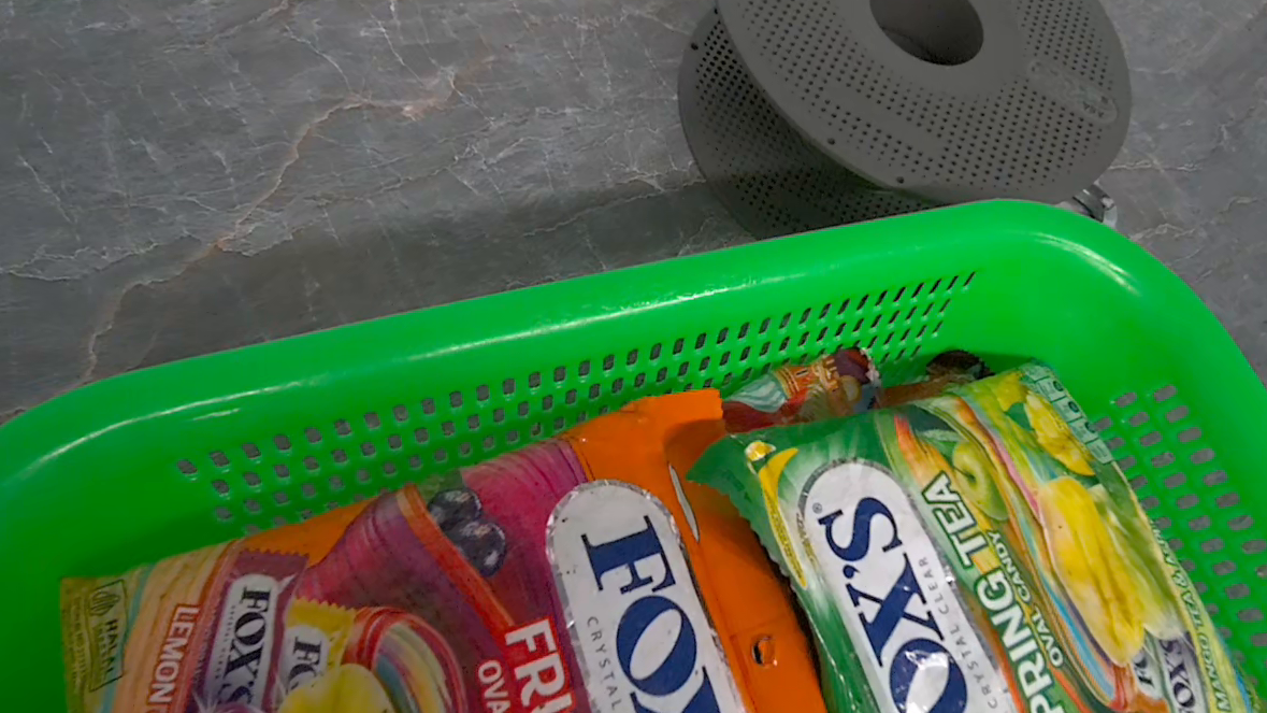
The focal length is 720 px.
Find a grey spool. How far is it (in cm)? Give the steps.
Location: (925, 44)
Edge pixels: (717, 3), (1129, 110)
Size in pixels = √((1129 - 717)² + (110 - 3)²) = 426 px
Physical size ≈ 18.8 cm
Depth = focal length × physical size / size in pixels = 720 × 18.8 / 426 = 31.8 cm
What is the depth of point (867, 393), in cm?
24.3
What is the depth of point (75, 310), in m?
0.267
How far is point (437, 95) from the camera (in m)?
0.336
